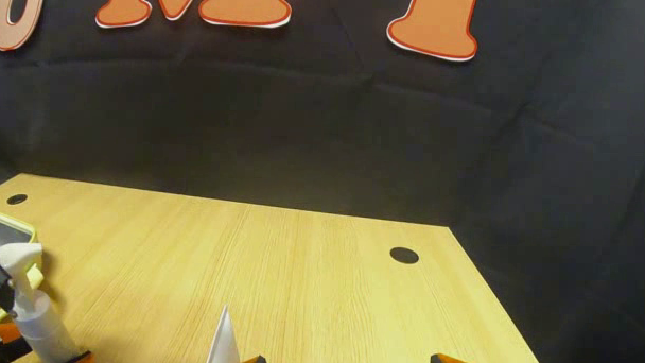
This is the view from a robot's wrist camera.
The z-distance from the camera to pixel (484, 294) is 19.2 in.
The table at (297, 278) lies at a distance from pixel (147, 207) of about 13.9 in.
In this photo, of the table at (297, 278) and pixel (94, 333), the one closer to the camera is pixel (94, 333).
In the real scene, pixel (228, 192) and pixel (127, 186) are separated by 9.0 in, point to point.
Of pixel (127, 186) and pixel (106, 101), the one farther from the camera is pixel (127, 186).
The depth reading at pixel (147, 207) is 24.0 in.
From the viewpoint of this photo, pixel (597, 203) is 20.9 in away.
